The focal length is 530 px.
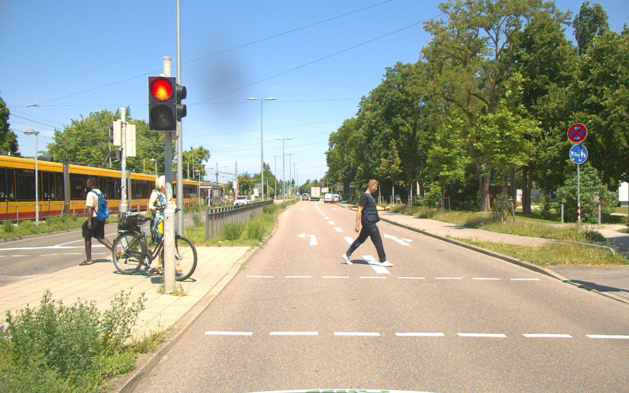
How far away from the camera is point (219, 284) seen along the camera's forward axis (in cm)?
868

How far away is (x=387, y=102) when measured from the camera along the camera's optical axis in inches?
2367

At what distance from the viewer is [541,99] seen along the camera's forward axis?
3640 cm

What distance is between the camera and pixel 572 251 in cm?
1180

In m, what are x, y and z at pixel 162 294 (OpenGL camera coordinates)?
(-2.26, -1.39, -7.62)

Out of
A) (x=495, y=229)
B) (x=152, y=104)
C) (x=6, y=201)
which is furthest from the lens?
(x=6, y=201)

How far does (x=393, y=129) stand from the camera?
5963 centimetres

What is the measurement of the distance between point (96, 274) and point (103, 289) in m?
1.78

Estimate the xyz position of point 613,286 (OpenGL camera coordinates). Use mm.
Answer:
(4938, -1487, -8897)

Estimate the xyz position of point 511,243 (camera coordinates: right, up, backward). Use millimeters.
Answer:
(5541, -1378, -15287)

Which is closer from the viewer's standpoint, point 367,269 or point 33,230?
point 367,269

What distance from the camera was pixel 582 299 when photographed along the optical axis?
7.93 meters

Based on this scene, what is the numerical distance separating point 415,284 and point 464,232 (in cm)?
1143

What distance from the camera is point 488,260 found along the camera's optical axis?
41.0 feet

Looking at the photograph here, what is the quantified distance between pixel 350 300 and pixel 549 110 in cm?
3065

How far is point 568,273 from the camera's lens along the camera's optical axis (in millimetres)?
10101

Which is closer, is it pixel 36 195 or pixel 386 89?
pixel 36 195

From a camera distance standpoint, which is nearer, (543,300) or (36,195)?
(543,300)

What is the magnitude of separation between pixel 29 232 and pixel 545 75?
105ft

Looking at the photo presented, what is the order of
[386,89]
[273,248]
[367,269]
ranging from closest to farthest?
[367,269]
[273,248]
[386,89]

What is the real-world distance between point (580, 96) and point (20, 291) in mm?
30334

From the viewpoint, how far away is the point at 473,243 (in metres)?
15.6

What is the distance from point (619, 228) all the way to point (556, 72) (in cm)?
1936
